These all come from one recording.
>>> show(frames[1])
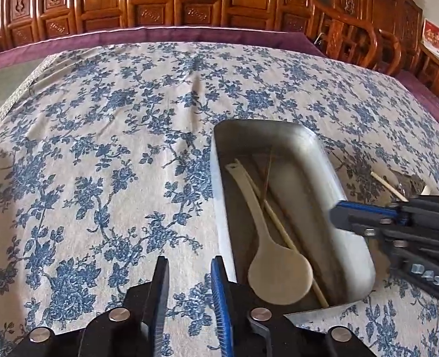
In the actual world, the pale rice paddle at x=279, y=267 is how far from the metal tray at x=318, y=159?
Around 5.1 inches.
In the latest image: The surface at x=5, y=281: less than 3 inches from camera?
Nope.
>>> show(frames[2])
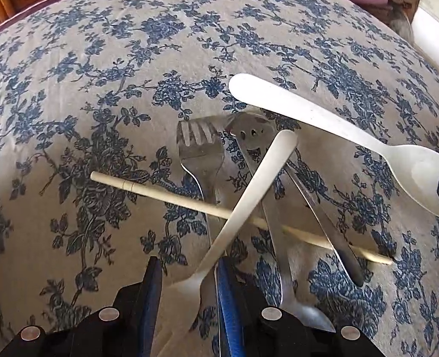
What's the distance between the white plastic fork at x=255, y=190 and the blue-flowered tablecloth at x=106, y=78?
Around 6.7 inches.
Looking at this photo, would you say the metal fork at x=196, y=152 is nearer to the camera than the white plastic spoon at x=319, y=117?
Nope.
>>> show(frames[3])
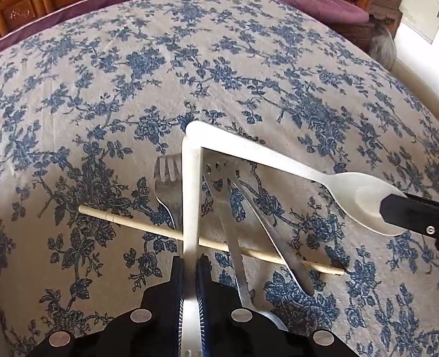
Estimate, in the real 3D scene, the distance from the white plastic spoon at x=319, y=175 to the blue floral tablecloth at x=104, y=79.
Around 10.1 inches.
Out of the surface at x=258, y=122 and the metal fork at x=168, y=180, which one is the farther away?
The surface at x=258, y=122.
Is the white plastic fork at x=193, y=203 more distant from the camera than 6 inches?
Nope.
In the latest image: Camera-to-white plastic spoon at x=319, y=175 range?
Around 6.0 inches.
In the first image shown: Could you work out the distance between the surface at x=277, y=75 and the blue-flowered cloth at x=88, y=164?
Around 16.1 inches.
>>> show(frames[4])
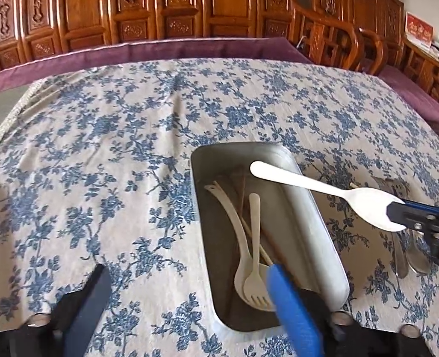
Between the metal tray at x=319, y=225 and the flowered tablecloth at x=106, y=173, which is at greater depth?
The flowered tablecloth.
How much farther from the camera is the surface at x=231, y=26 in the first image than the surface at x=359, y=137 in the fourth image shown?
26.7 inches.
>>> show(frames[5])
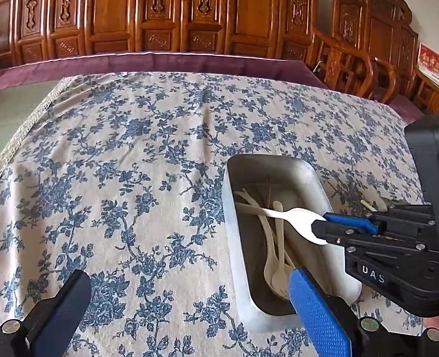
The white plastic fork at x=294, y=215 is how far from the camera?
Around 9.8 inches.
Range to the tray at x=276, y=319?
Around 7.6 inches.
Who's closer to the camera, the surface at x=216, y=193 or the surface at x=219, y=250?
The surface at x=219, y=250.
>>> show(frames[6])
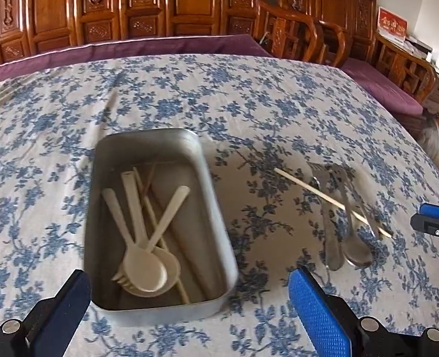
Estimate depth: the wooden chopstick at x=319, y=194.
Around 13.3 inches.
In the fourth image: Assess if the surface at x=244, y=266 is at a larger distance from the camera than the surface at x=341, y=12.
Nope.
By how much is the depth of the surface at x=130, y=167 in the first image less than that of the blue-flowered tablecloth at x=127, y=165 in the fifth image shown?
3.0 inches.
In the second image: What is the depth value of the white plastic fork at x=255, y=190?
Around 5.5 inches.
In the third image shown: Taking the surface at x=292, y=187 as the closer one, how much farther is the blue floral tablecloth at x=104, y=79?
Around 2.7 inches.
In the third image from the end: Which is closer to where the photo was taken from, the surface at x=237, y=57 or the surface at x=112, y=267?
The surface at x=112, y=267.
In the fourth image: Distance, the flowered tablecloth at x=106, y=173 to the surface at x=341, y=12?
Around 58.9 inches.
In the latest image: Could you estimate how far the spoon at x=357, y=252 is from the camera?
Around 10.8 inches.
